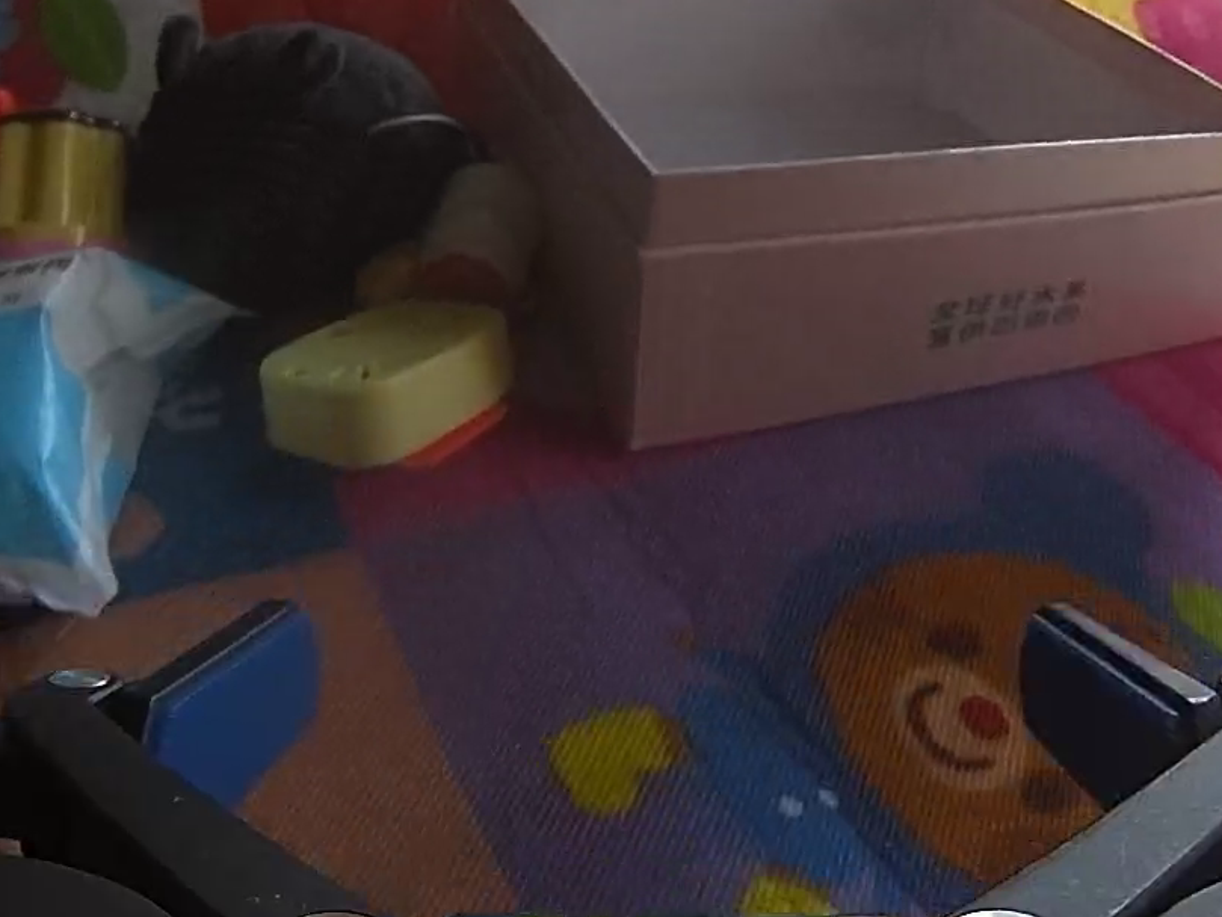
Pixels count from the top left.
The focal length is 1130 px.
[request] If this photo were flipped left-to-right, would the gold spool appear to the left or right of the black plush?
1: left
2: right
[reply] 2
[request] If the image were rotated 180 degrees in its own plane, which side of the gold spool would the black plush be on, left or right?
1: right
2: left
[reply] 2
[request] Which half of the photo, right or left, would you crop off to keep the yellow case at <381, 382>?
1: right
2: left
[reply] 1
